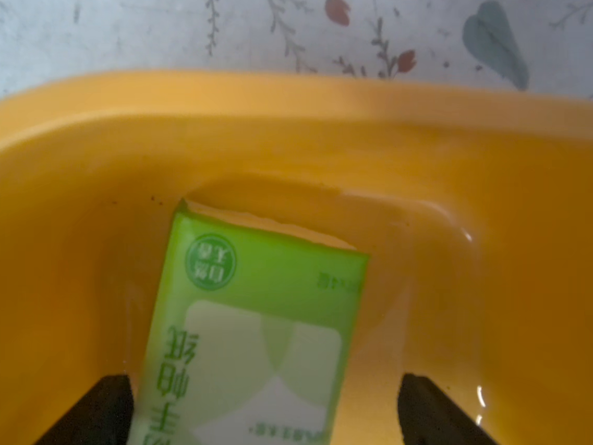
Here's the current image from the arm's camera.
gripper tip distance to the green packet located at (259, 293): 3.1 centimeters
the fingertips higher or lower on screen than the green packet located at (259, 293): lower
